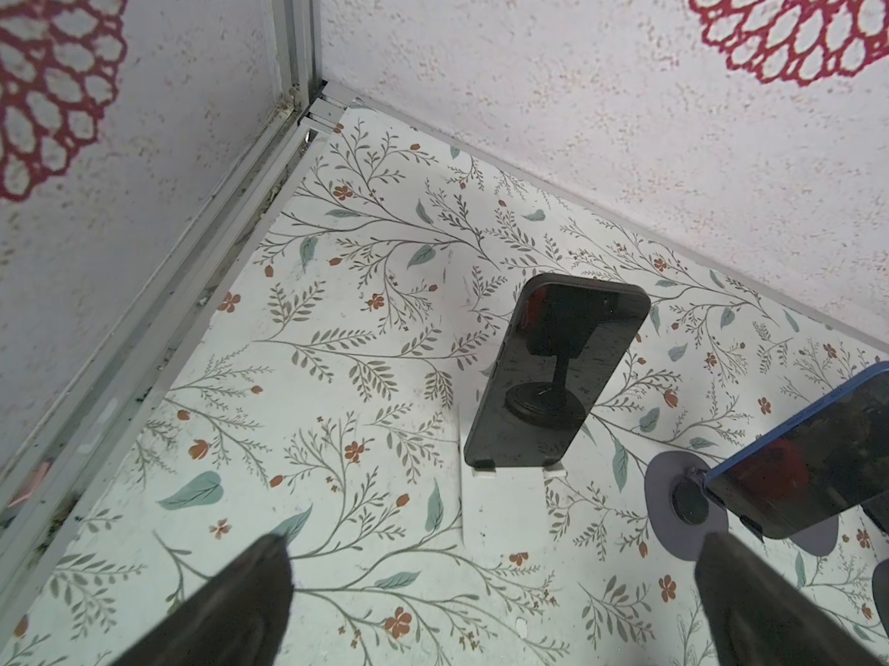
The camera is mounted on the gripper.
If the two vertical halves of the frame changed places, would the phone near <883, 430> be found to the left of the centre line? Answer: yes
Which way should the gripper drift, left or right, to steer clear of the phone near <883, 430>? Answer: left
